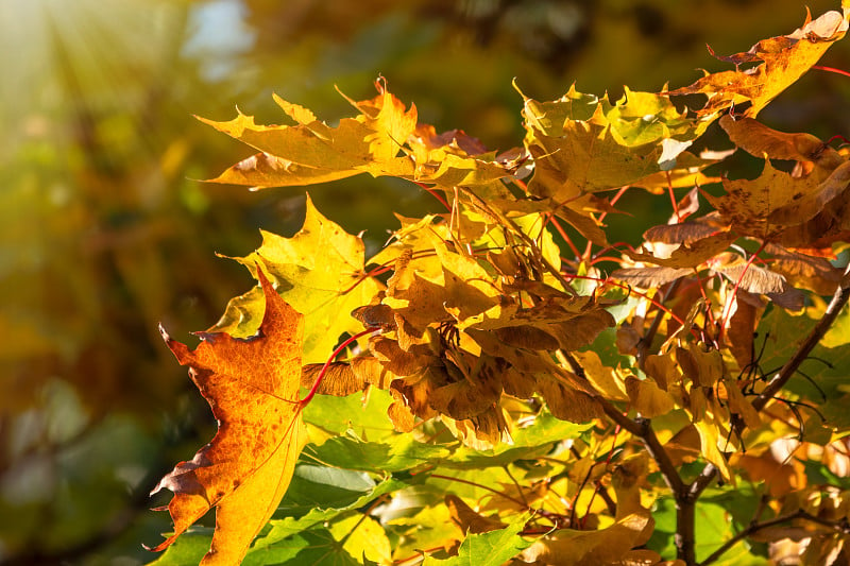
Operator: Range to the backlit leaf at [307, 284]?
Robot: 21.0 inches
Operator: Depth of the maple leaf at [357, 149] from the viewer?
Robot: 18.4 inches
